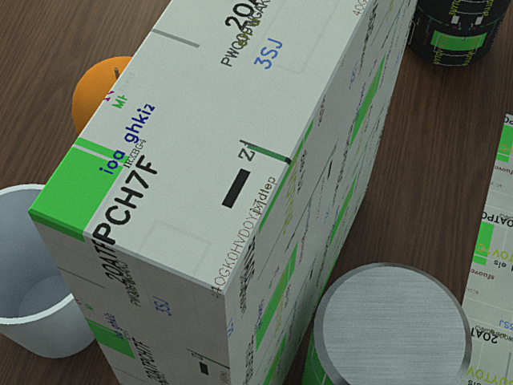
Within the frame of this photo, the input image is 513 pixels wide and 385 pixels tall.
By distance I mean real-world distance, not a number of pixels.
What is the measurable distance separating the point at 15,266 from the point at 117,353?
0.198 metres

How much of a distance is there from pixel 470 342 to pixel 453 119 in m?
0.233

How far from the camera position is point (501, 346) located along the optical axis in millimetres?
458

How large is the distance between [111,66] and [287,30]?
0.290 m

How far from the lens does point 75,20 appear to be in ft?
1.927

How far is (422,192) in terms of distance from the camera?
51.2 centimetres

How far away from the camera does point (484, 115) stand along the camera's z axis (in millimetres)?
545

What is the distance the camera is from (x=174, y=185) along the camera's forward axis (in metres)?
0.189

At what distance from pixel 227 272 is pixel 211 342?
42 mm

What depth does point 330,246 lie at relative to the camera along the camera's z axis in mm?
405

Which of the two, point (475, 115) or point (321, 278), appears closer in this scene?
point (321, 278)

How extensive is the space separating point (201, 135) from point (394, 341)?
0.616 feet

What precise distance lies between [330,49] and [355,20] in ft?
0.044

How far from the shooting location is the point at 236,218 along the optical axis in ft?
0.606

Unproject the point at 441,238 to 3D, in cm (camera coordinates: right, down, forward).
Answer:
(12.2, 3.0, 49.5)

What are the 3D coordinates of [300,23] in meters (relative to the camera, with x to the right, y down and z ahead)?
(0.013, -0.049, 0.216)

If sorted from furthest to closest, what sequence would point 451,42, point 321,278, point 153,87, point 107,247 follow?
point 451,42 → point 321,278 → point 153,87 → point 107,247

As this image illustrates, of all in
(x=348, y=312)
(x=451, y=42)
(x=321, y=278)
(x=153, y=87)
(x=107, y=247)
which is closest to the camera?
(x=107, y=247)

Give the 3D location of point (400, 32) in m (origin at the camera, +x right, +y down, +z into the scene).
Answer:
(0.064, -0.071, 0.334)

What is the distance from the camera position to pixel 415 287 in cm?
35.9

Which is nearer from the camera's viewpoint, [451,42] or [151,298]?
[151,298]

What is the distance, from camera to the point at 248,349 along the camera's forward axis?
9.82 inches

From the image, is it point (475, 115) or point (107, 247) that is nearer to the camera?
point (107, 247)
